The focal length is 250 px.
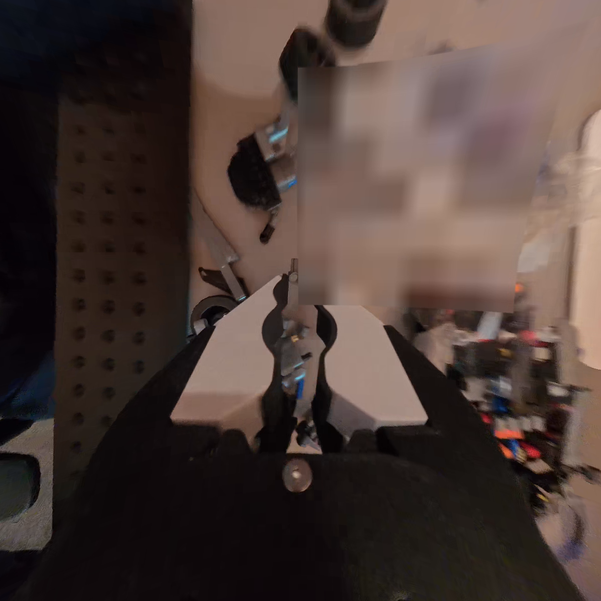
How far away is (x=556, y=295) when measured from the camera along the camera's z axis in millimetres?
219

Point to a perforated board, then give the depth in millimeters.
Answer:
(107, 260), 187 millimeters

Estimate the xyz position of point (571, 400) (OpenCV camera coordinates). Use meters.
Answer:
(0.182, 0.067, 0.170)

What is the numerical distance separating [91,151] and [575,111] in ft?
1.286

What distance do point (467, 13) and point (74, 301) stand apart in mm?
391

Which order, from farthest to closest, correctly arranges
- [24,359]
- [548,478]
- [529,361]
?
[24,359] → [548,478] → [529,361]

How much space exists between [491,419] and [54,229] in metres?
0.422

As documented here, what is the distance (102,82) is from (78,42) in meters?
0.026

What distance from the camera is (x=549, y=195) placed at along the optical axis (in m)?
0.214

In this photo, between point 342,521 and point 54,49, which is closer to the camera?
point 342,521

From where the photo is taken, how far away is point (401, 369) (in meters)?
0.077

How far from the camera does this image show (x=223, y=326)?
0.306 feet

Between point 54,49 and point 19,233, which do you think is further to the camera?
point 19,233

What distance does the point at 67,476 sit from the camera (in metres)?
0.191

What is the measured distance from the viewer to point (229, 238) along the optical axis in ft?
0.690

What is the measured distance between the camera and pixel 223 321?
9.6 centimetres

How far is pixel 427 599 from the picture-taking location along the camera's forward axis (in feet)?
0.119

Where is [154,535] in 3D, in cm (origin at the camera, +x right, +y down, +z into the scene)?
(-2.4, 3.9, 4.2)
